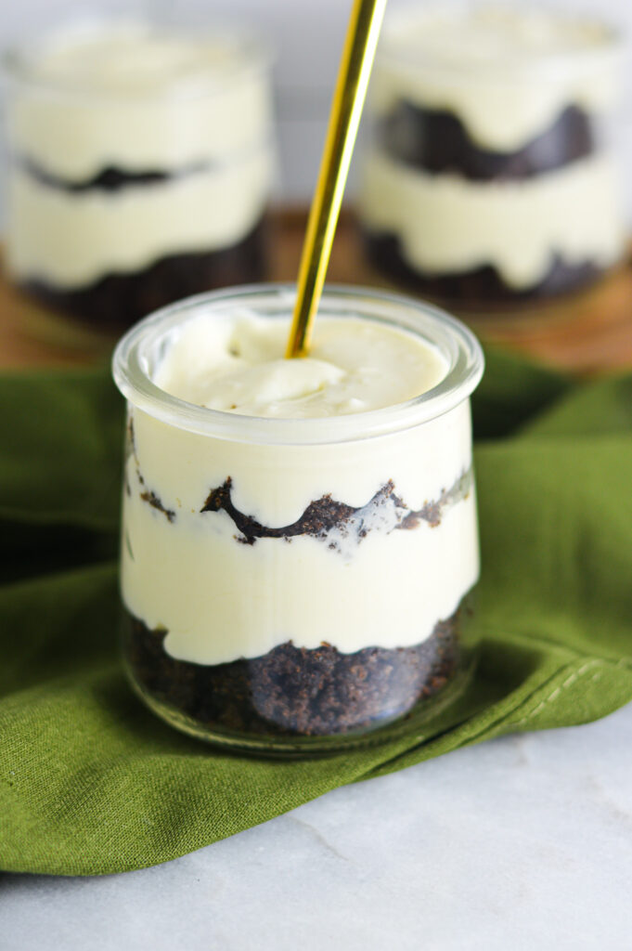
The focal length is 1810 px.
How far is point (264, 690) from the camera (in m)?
0.352
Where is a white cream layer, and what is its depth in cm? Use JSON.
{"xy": [302, 568], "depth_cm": 34.2}
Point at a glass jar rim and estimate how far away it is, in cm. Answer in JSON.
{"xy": [315, 426], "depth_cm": 33.1}
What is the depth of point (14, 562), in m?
0.432
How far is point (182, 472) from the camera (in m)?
0.344
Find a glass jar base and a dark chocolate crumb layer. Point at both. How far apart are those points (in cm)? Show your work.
Glass jar base: at (311, 743), depth ~ 35.9 cm
Dark chocolate crumb layer: at (297, 683), depth ~ 35.1 cm
Offset in the image plane ~ 1.3 cm
Depth offset = 35.9 - 35.1 = 0.8 cm
Total distance = sqrt(offset in the image plane**2 + depth offset**2) = sqrt(1.3**2 + 0.8**2) = 1.5 cm
